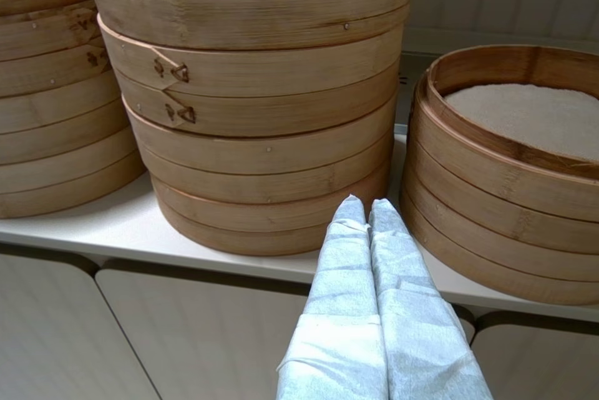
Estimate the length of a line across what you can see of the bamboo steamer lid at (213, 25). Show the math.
True span: about 23.2 cm
Edges: (107, 25), (396, 25)
Span in the image = 396 - 107 = 289 px
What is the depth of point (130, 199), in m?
0.472
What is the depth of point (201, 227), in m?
0.407
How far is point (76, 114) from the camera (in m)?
0.409
